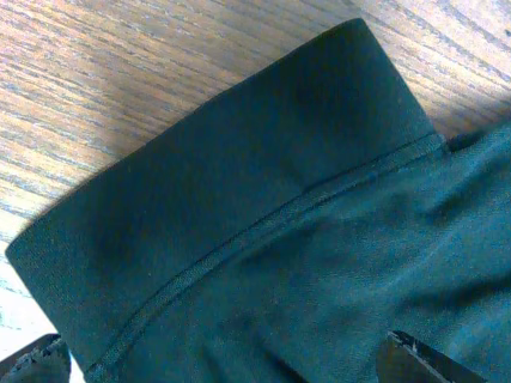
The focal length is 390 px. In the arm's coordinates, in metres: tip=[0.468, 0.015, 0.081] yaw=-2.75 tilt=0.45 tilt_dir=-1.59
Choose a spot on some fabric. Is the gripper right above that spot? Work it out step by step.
Fabric: pixel (300, 229)
Going straight down, the gripper lands at: (189, 282)
Gap right in the picture ≈ 0.053 m
Gap up in the picture ≈ 0.024 m
Picture right, in the arm's axes = (cos(yaw), sin(yaw)) = (cos(-2.75), sin(-2.75)) = (-0.924, -0.382)
Picture up, in the arm's axes = (-sin(yaw), cos(yaw)) = (0.382, -0.924)
Move = gap right · picture right + gap up · picture up = 0.053 · (-0.924, -0.382) + 0.024 · (0.382, -0.924) = (-0.040, -0.042) m
Target = tip + move = (0.468, 0.015) + (-0.040, -0.042) = (0.428, -0.027) m
Distance to move = √((-0.040)² + (-0.042)²) = 0.058 m
Lined up (within 0.02 m)? 0.058 ≥ 0.02, so no
